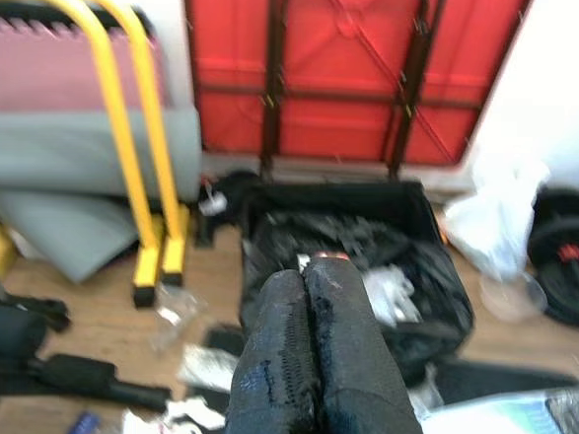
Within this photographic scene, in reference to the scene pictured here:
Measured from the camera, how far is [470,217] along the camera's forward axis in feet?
4.165

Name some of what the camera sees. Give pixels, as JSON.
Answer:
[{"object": "wood floor", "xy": [211, 276]}]

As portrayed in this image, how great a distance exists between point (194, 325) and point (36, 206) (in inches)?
20.26

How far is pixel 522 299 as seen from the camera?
3.884ft

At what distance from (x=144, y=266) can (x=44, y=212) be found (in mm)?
291

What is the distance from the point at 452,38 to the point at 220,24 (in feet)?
2.044

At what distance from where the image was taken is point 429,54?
3.466ft

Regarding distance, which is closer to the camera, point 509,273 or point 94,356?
point 94,356

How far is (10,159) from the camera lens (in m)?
0.953

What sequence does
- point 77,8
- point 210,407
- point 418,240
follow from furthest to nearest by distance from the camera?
1. point 418,240
2. point 210,407
3. point 77,8

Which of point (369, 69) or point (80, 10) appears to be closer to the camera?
point (80, 10)

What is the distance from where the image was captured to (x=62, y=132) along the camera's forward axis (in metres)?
1.013

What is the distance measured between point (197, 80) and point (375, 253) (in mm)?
702

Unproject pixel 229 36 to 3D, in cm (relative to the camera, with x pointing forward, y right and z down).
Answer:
(108.2, -16.3, -48.8)

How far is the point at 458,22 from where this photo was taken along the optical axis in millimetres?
1053

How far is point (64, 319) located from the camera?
100.3cm

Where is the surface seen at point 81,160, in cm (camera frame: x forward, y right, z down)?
(100.7, -52.8, -14.4)

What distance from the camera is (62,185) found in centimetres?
101.9
